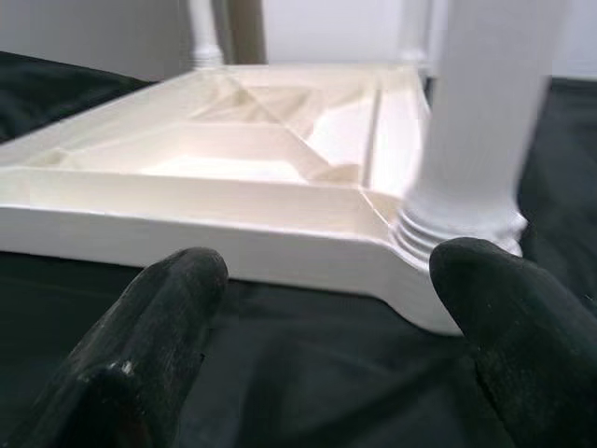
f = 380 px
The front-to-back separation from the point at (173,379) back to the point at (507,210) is 70mm.
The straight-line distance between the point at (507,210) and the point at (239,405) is 119mm.
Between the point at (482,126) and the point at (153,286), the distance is 106mm.
